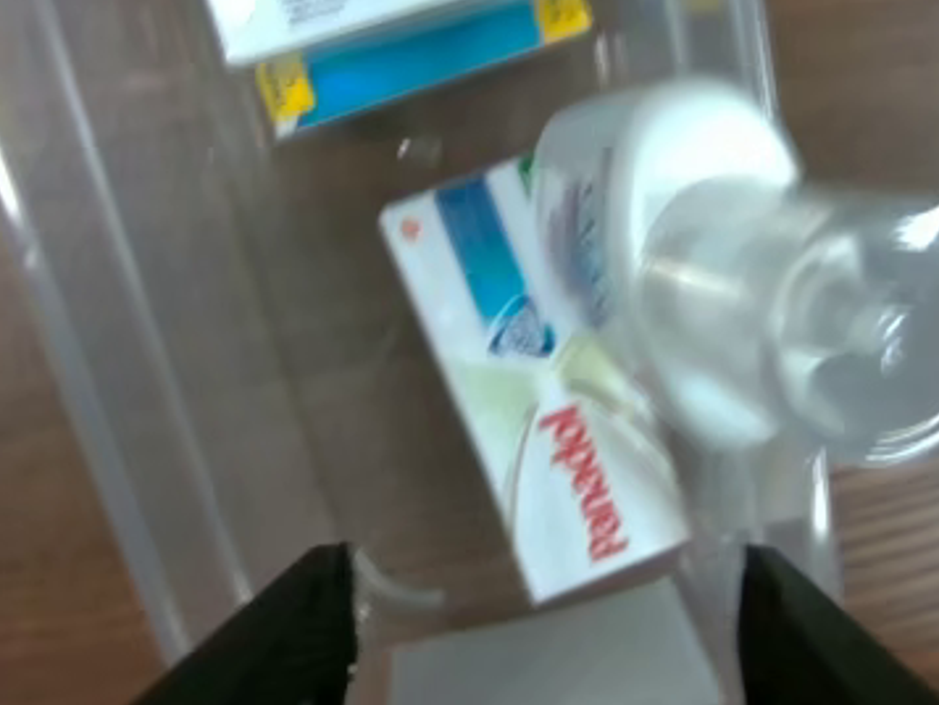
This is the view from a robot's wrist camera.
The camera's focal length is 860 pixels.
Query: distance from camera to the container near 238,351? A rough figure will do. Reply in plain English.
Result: Close to 25 cm.
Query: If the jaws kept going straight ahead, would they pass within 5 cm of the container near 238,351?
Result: nope
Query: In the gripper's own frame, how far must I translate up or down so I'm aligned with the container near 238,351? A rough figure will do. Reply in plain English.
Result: You'd move 6 cm down.
